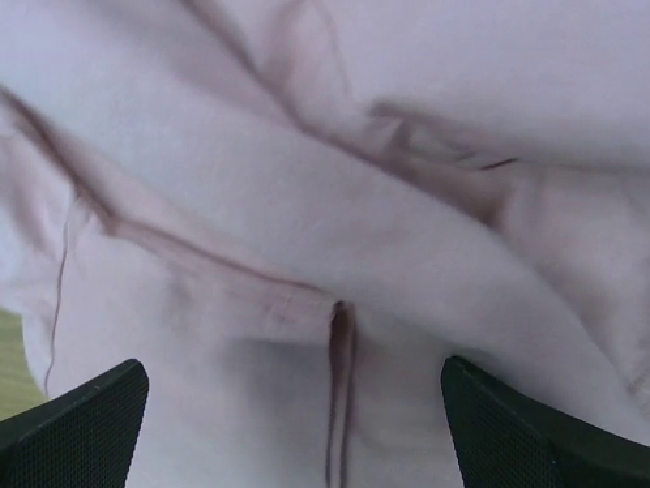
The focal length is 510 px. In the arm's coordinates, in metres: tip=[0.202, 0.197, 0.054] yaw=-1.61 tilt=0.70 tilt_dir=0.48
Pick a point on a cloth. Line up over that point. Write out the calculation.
Cloth: at (289, 197)
Spot straight below the gripper: (319, 345)
Gap right in the picture ≈ 0.000 m
Gap up in the picture ≈ 0.050 m
Picture right, in the arm's axes = (cos(yaw), sin(yaw)) = (cos(-1.61), sin(-1.61)) = (-0.039, -0.999)
Picture up, in the arm's axes = (-sin(yaw), cos(yaw)) = (0.999, -0.039)
Move = gap right · picture right + gap up · picture up = 0.000 · (-0.039, -0.999) + 0.050 · (0.999, -0.039) = (0.050, -0.002) m
New position = tip + move = (0.202, 0.197) + (0.050, -0.002) = (0.252, 0.195) m
Distance to move = √(0.050² + (-0.002)²) = 0.050 m
Lined up before moving (within 0.02 m)? 0.050 ≥ 0.02, so no
